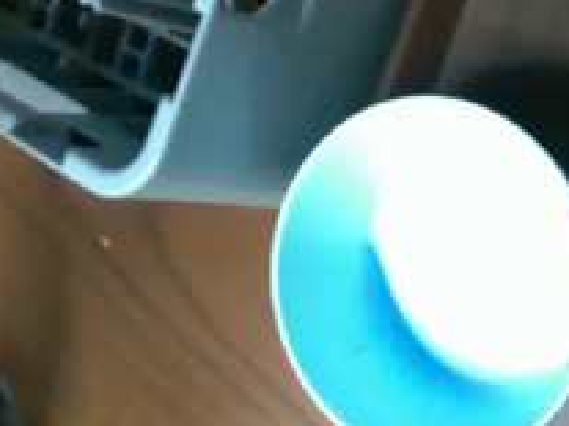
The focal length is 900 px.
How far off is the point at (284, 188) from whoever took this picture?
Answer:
about 34.5 centimeters
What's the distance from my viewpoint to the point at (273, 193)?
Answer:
about 34.6 centimeters
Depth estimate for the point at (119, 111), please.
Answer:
about 38.1 centimeters
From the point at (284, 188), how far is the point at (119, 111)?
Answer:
about 8.2 centimeters
